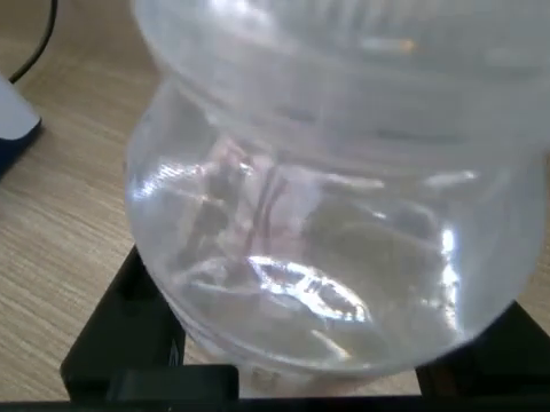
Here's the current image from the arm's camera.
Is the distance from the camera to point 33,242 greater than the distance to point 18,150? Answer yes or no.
no

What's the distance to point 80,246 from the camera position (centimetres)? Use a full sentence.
Relative to the camera, point 80,246 sits at a depth of 21.1 cm.

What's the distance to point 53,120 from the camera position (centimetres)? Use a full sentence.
The camera sees point 53,120 at a depth of 26.8 cm.

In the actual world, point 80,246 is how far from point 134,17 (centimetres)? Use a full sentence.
Taking depth into account, point 80,246 and point 134,17 are 23.9 cm apart.

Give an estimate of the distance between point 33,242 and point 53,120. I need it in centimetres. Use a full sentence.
From point 33,242 to point 53,120 it is 10.4 cm.

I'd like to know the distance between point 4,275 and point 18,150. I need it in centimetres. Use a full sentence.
Between point 4,275 and point 18,150, the distance is 9.2 cm.

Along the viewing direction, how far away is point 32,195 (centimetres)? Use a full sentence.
The estimated depth of point 32,195 from the camera is 23.2 cm.

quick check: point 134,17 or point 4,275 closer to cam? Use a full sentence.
In this photo, of point 134,17 and point 4,275, the one closer to the camera is point 4,275.

